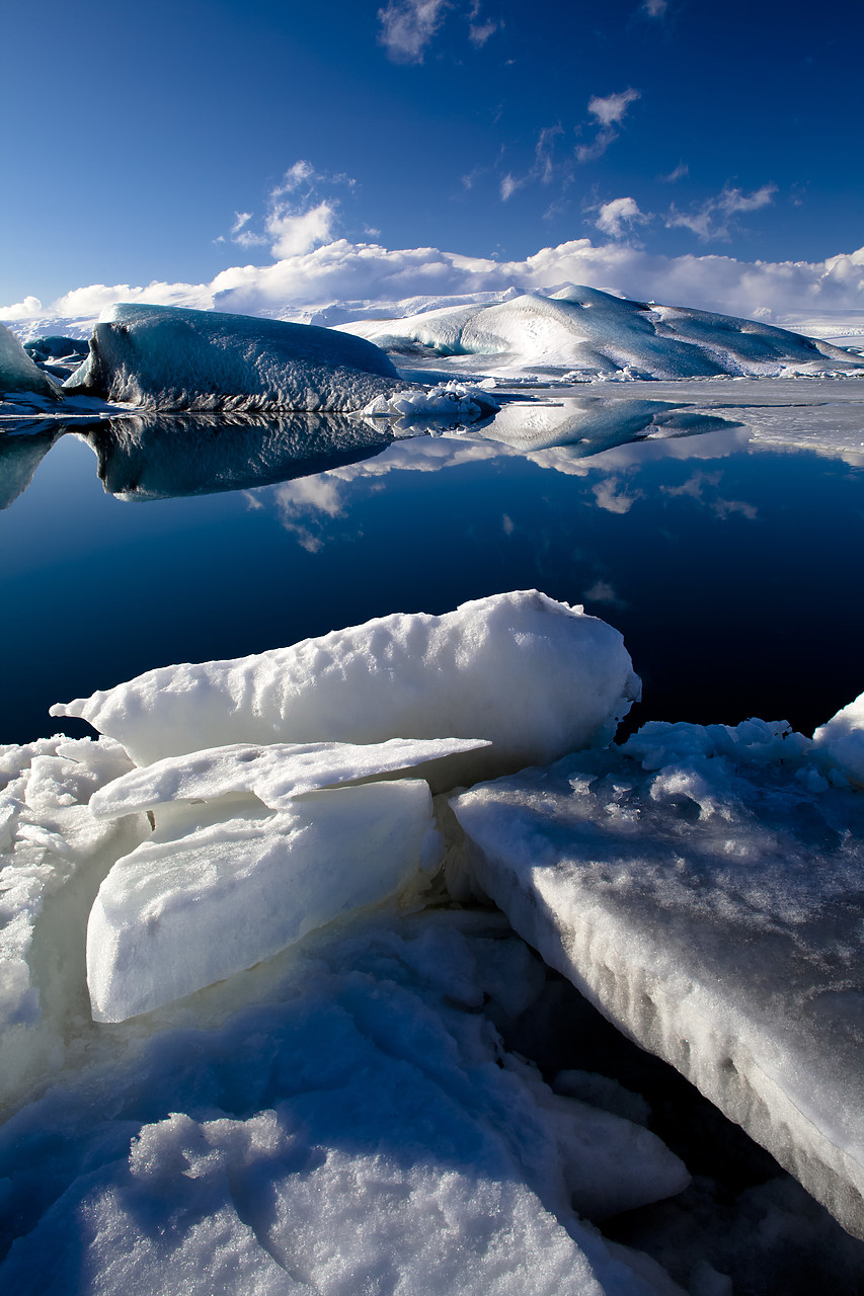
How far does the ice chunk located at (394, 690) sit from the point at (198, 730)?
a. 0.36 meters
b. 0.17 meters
a. 0.36 meters

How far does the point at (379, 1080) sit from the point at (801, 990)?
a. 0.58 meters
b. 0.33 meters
a. 0.58 meters

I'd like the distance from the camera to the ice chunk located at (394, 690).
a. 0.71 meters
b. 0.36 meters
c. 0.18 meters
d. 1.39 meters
d. 1.39 meters

